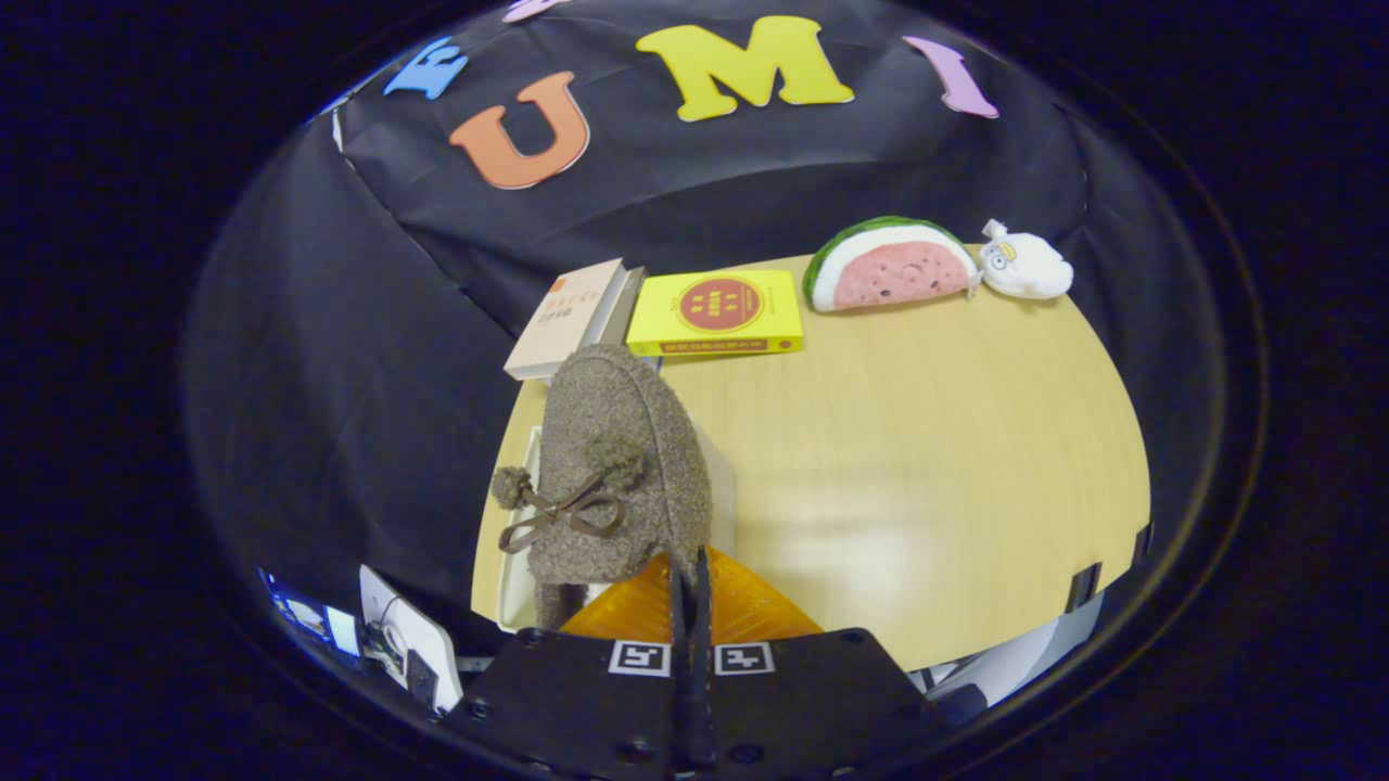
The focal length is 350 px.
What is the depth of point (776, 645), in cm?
6.3
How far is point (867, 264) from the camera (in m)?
0.445
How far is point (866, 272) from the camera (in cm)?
45.3
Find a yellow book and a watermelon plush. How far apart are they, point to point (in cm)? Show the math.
Yellow book: pixel (706, 312), depth ~ 53.5 cm
Watermelon plush: pixel (894, 261), depth ~ 43.2 cm
Offset in the image plane ~ 29.4 cm
Depth offset = 53.5 - 43.2 = 10.3 cm
Distance = sqrt(offset in the image plane**2 + depth offset**2) = sqrt(29.4**2 + 10.3**2) = 31.2 cm
